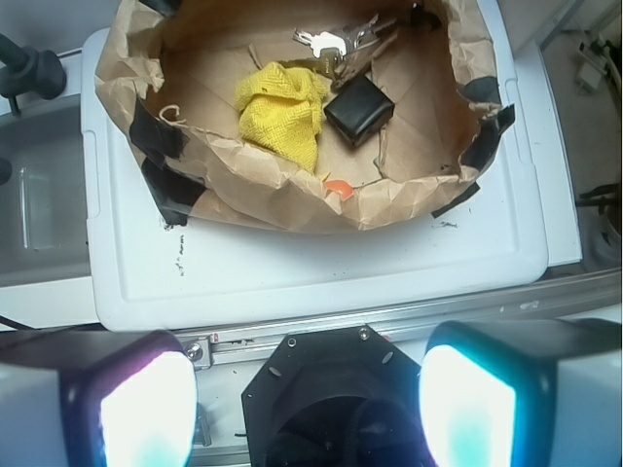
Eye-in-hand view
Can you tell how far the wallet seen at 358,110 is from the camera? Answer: Approx. 25.7 centimetres
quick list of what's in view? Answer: paper bag, cloth, keys, small dark boxy item, white lid, gripper
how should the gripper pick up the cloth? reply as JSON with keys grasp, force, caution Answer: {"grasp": "pinch a raised fold from above", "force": "light to moderate", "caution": "avoid catching the bag's edge"}
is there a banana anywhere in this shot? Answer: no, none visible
